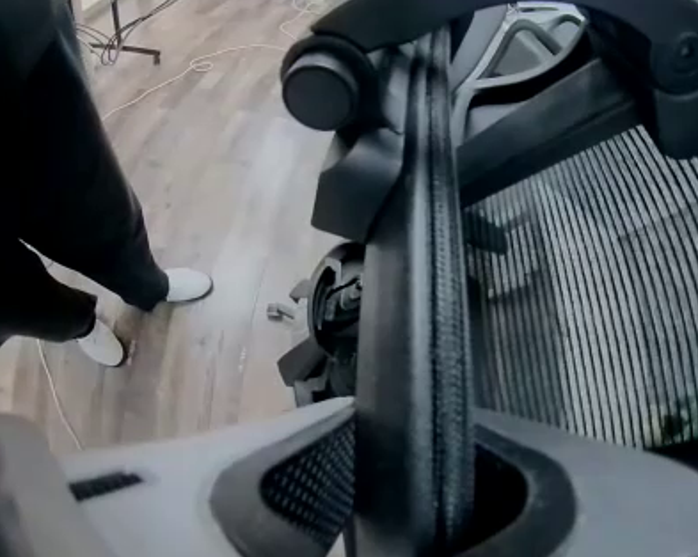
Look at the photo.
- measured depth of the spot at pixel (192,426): 85.7 cm
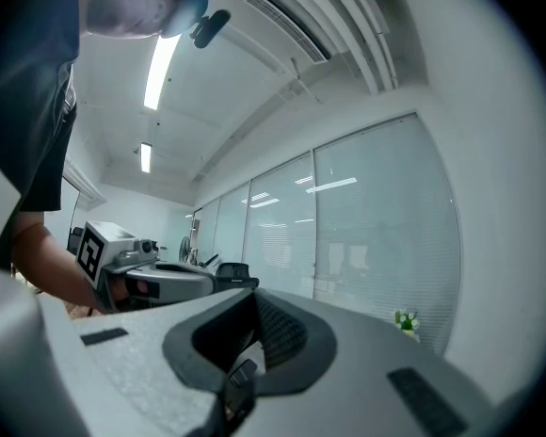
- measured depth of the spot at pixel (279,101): 197.2 cm
